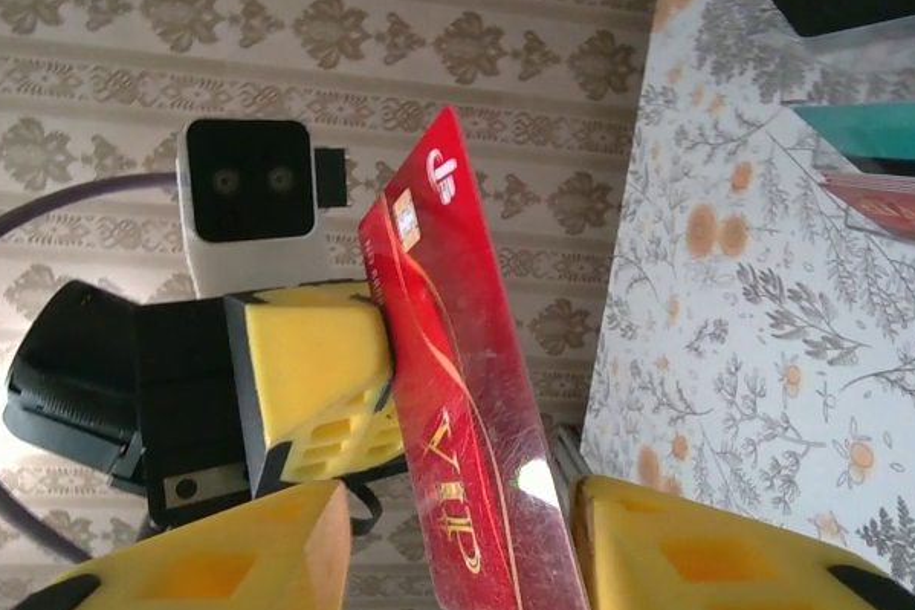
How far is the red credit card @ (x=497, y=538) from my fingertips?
Distance is 0.4 inches.
